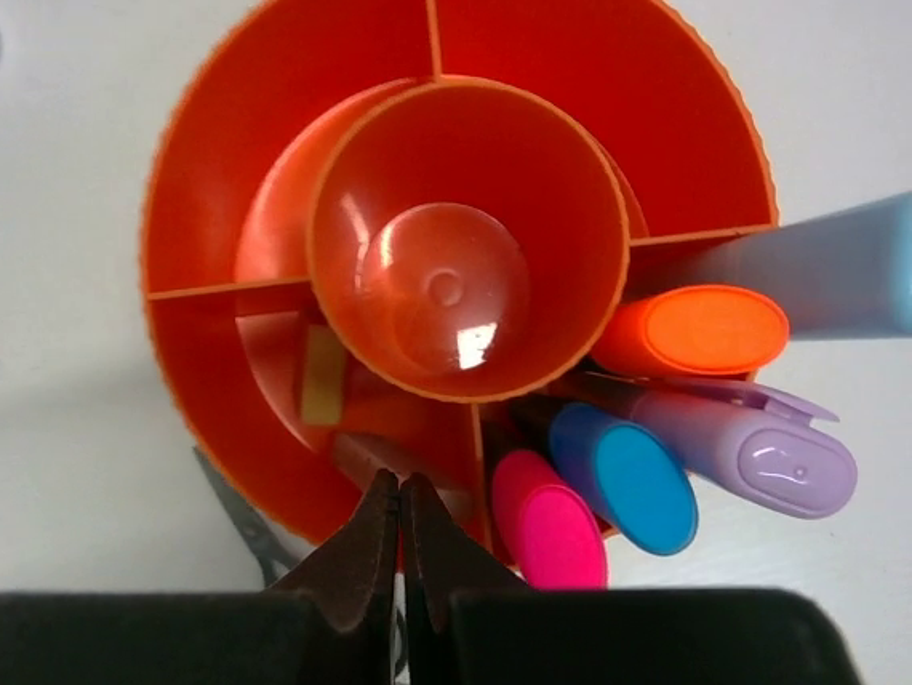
The camera is separated from the lilac marker by 10cm.
The longest side of the lilac marker is approximately 5cm.
